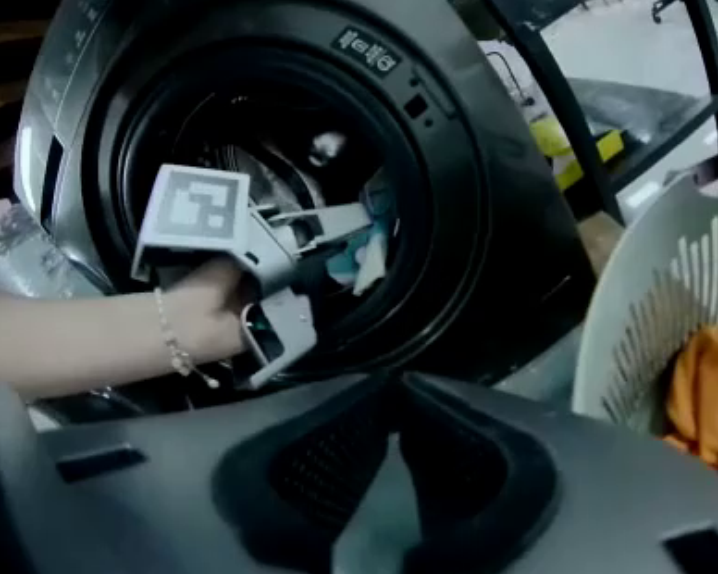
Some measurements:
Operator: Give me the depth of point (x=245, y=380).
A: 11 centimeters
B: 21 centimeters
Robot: B: 21 centimeters
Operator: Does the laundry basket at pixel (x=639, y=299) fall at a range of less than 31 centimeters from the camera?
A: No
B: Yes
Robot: B: Yes
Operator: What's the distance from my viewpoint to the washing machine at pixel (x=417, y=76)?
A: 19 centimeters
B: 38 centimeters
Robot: A: 19 centimeters
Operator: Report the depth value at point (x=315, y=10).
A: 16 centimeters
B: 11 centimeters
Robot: A: 16 centimeters
